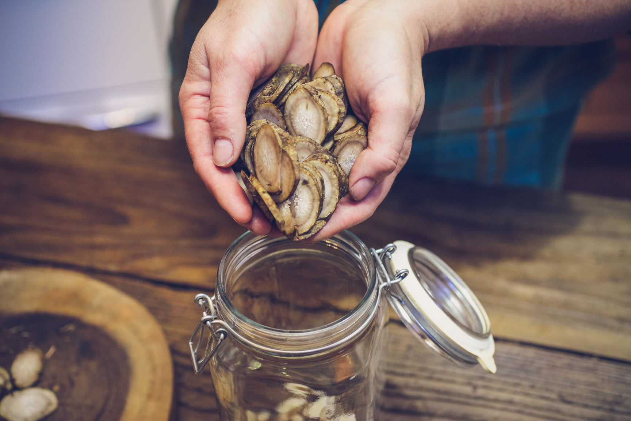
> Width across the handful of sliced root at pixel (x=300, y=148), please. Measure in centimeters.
around 7.0 cm
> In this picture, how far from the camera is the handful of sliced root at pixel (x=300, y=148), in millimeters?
around 384 mm
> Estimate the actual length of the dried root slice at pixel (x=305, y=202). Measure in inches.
around 1.6 in
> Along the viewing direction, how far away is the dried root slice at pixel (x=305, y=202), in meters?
around 0.369 m
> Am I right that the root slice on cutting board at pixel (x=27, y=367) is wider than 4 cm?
no
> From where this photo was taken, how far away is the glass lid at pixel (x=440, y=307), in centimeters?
around 39.8 cm
